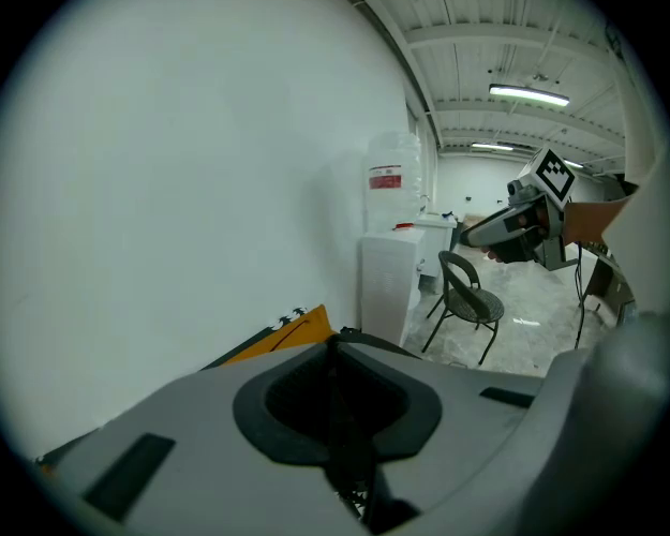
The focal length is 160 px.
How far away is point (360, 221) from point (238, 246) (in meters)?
0.686

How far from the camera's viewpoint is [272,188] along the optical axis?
464 mm

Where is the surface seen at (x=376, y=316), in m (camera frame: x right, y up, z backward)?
(0.268, -0.315, -1.006)

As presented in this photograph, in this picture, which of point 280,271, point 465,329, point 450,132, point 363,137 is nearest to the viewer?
point 280,271

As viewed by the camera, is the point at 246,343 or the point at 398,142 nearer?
the point at 246,343

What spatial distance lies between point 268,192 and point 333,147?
407mm

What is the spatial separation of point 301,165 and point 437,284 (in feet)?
6.616

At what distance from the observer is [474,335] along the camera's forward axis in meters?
1.211

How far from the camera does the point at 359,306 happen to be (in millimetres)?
1119

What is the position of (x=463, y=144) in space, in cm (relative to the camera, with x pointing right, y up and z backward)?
(452.2, 434.3, -394.1)

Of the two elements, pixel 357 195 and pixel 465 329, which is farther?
pixel 465 329

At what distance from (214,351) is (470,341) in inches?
71.94

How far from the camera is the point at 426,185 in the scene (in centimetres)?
332.1

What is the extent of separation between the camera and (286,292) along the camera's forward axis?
590 mm

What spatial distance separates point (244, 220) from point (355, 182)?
62.2cm

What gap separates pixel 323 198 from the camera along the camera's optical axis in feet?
2.128

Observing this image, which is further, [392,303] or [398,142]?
[392,303]

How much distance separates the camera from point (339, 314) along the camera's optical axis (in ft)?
3.014

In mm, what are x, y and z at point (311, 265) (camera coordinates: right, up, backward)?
(-98, 11, -669)

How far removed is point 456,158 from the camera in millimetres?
4349

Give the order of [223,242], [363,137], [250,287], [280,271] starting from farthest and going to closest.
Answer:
[363,137] > [280,271] > [250,287] > [223,242]

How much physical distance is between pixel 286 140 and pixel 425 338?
5.494 feet

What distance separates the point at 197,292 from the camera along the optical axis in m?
0.346
